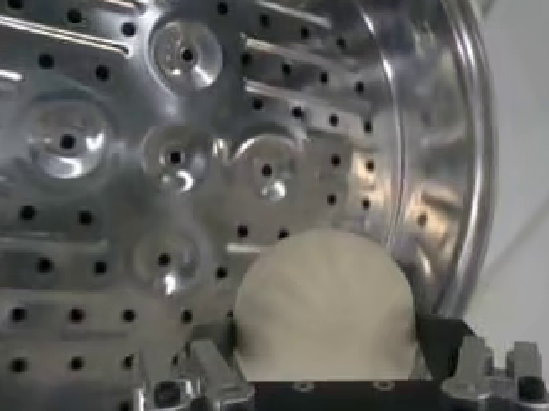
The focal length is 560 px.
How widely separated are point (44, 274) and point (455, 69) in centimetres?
22.6

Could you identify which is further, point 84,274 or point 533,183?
point 533,183

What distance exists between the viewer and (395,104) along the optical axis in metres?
0.336

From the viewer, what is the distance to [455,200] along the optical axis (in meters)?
0.304

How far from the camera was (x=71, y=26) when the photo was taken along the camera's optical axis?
0.258m

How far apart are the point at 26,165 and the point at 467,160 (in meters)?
0.219

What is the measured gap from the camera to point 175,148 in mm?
281

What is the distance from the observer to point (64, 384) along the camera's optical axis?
0.265m

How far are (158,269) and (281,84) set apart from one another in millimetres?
119

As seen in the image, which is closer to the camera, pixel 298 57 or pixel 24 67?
pixel 24 67

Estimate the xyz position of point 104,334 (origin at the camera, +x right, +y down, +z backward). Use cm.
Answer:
(-8.1, 6.2, -27.1)

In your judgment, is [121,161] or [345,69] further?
[345,69]

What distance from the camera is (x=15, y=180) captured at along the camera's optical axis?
25.0 centimetres

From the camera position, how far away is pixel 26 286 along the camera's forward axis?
0.837 feet

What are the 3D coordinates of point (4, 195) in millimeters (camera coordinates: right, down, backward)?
(-118, -4, -248)

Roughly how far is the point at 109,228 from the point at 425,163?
17.9 cm

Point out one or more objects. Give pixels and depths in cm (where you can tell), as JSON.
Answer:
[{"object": "perforated tray", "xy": [99, 153], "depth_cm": 26.5}, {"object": "bun", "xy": [324, 312]}]

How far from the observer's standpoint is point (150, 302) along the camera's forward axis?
0.279 m
